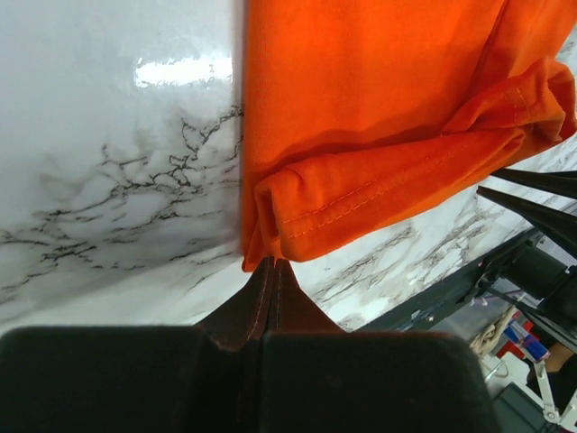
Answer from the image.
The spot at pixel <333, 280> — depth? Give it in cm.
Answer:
24.0 centimetres
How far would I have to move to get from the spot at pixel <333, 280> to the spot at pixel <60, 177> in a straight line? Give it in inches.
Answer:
7.0 inches
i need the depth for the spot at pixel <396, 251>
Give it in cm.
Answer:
27.2 centimetres
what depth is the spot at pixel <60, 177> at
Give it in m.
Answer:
0.100 metres
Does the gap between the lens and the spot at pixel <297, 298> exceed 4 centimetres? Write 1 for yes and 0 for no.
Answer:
1
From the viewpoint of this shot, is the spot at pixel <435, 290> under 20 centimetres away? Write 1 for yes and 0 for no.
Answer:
0
